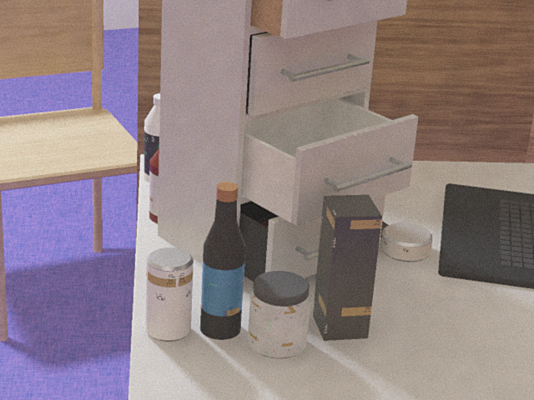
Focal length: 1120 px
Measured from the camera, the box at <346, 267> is 158 cm away.
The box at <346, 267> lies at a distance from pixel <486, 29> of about 91 cm.
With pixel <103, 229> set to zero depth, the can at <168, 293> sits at -195 cm.
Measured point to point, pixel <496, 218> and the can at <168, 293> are 71 cm apart.
